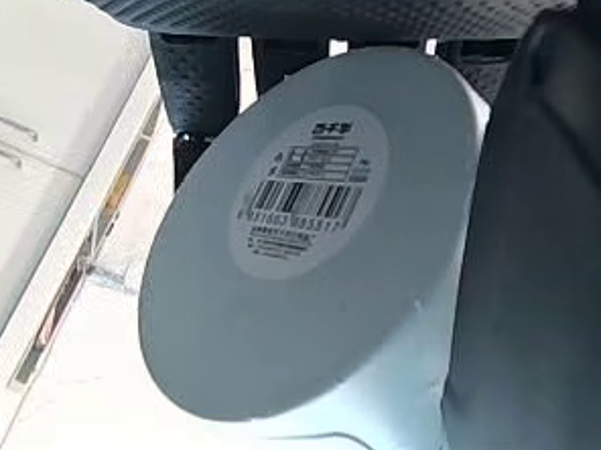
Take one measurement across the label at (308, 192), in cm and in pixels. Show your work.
Real span ≈ 3.4 cm
Opposite edges: (249, 272), (370, 111)
Apparent span = √((370 - 249)² + (272 - 111)²) = 201 px
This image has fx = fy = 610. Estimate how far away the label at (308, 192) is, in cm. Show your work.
Depth = focal length · real span / apparent span = 610 · 3.4 / 201 = 10.3 cm
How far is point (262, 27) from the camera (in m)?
0.10
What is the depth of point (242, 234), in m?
0.11
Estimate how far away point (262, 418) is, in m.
0.08
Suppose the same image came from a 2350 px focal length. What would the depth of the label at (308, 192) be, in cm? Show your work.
Depth = focal length · real span / apparent span = 2350 · 3.4 / 201 = 39.8 cm
